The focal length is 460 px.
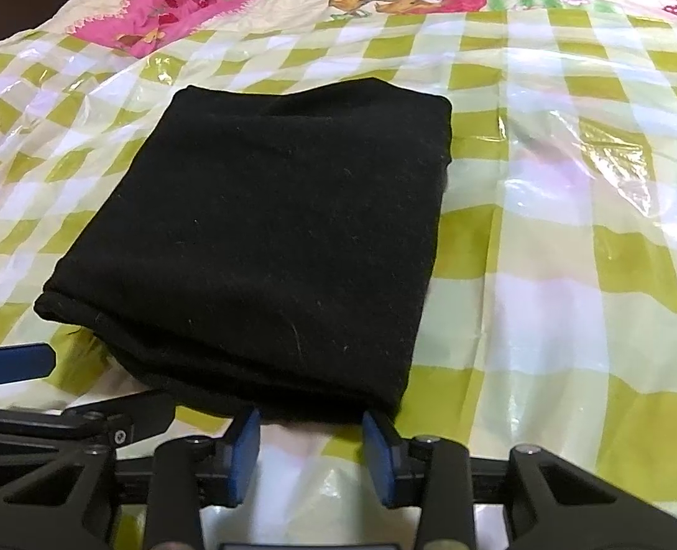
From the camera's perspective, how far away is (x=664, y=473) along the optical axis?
129mm

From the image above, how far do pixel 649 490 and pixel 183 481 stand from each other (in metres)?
0.158

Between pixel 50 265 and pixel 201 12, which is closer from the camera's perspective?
pixel 50 265

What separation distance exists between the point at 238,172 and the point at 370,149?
0.257ft

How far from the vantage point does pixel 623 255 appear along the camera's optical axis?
0.219 meters

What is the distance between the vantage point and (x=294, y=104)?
29.9 centimetres

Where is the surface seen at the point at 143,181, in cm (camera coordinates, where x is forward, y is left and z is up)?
(27.6, 12.4, 6.1)

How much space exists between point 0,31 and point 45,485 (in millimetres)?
1147

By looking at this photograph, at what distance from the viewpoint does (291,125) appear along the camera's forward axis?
272 millimetres

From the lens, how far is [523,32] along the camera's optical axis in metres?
0.463

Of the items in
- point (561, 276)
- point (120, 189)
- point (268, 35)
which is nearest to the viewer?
point (561, 276)

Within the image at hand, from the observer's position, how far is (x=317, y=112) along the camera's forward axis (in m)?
0.295

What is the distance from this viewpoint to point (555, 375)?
17.2 centimetres

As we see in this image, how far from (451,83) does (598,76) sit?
14.8cm

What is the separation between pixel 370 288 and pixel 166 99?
507 mm

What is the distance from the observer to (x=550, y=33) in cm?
44.9

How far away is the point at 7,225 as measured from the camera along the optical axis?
1.410 ft

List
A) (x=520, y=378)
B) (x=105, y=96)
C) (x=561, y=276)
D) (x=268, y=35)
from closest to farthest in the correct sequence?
(x=520, y=378), (x=561, y=276), (x=105, y=96), (x=268, y=35)

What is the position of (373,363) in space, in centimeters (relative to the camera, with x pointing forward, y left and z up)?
(16.7, -1.3, -3.2)

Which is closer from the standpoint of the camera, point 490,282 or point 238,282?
point 238,282

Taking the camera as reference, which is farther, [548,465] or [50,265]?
[50,265]

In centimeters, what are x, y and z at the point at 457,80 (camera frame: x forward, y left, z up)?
(38.4, -10.9, 17.6)

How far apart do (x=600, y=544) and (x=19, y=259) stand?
47.3cm
